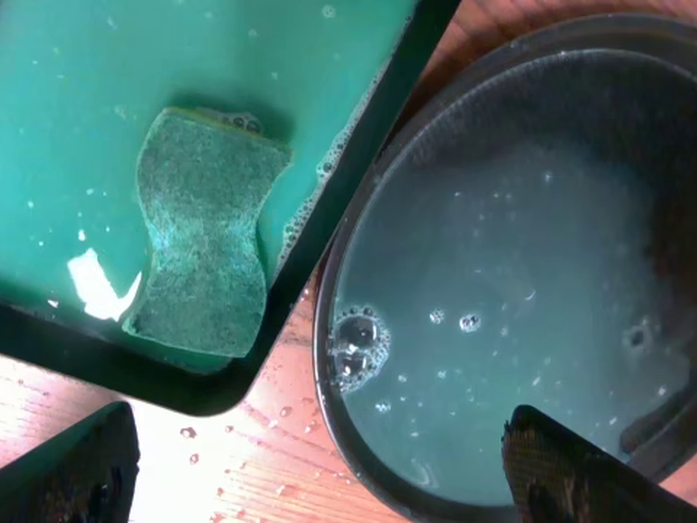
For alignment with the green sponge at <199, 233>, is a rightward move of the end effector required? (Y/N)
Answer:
N.
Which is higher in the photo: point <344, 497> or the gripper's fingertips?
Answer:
The gripper's fingertips.
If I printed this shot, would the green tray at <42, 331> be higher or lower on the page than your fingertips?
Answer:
Higher.
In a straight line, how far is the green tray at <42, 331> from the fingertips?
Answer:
20.6 centimetres.
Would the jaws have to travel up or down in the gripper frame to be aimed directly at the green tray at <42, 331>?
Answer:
Down.
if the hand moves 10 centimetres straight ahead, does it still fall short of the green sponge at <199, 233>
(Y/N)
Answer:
Y.
